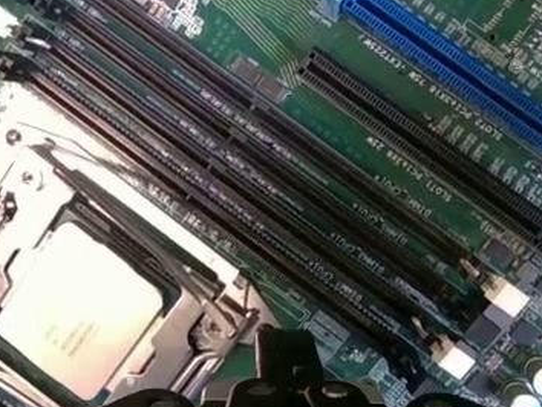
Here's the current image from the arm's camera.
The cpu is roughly 38 millimeters across.
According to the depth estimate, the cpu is 174 millimeters from the camera.
